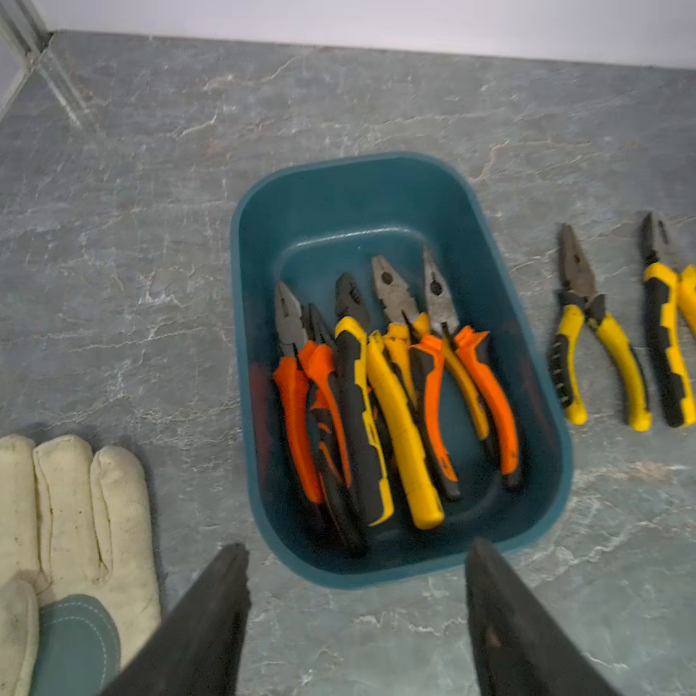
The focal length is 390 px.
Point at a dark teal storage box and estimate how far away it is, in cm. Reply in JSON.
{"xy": [322, 216], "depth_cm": 30.7}
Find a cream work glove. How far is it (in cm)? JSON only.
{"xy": [32, 610], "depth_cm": 20.8}
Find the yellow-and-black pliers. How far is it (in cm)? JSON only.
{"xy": [674, 288], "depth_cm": 29.3}
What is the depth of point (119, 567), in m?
0.22
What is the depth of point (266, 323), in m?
0.27
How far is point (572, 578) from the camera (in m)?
0.23
